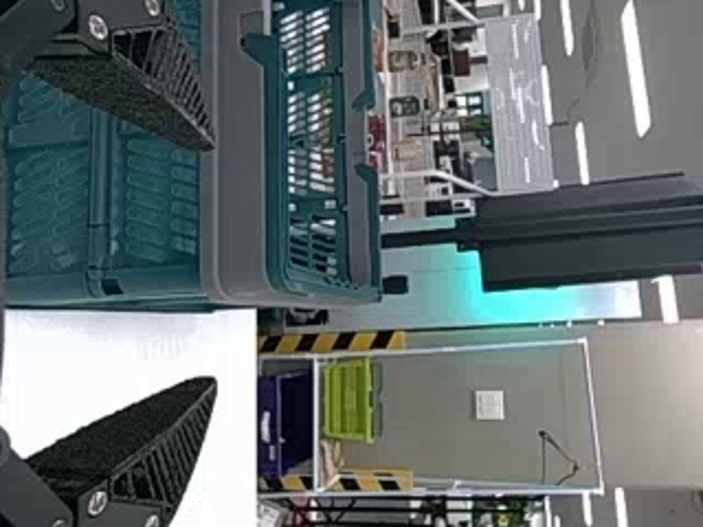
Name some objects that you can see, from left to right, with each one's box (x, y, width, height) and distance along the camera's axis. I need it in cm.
- teal plastic crate: [4, 0, 376, 312], 34.0 cm
- green plastic crate: [4, 0, 198, 307], 33.9 cm
- green plastic crate: [244, 0, 136, 299], 65.0 cm
- dark blue plastic bin: [257, 371, 57, 105], 203.5 cm
- green plastic crate: [323, 358, 59, 86], 194.7 cm

